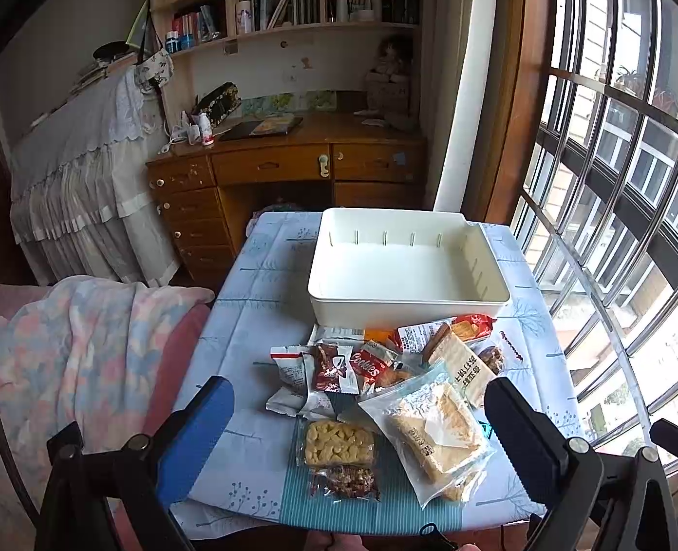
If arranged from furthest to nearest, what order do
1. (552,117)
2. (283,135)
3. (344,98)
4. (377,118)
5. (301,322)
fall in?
(344,98) → (377,118) → (283,135) → (552,117) → (301,322)

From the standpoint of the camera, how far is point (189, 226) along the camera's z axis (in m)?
1.313

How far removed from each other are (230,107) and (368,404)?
1548 millimetres

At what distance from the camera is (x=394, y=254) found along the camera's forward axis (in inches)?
24.26

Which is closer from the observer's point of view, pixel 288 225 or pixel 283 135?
pixel 288 225

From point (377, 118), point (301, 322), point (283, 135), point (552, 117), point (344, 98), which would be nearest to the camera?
point (301, 322)

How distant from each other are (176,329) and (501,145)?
1.001 meters

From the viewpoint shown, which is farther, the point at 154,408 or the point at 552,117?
the point at 552,117

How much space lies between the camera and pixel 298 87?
1.321 m

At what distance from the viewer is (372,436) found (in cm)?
33.0

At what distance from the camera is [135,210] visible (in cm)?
117.3

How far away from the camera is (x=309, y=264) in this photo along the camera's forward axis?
60.9 cm

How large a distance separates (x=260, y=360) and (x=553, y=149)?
83.5 centimetres

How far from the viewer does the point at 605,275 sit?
42.2cm

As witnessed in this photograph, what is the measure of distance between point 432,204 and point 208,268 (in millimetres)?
1174

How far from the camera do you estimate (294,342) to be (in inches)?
18.68

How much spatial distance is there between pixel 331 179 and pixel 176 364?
85.4 centimetres

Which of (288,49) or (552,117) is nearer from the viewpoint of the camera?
(552,117)

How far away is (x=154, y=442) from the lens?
0.064 metres

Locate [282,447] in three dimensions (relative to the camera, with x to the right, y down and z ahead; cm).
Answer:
(-7.8, 22.8, 34.9)

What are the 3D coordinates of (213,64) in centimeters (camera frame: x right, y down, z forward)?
(-68.5, -113.6, 120.6)

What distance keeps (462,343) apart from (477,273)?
0.686ft

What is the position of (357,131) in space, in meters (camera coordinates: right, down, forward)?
(0.064, -0.557, 1.064)
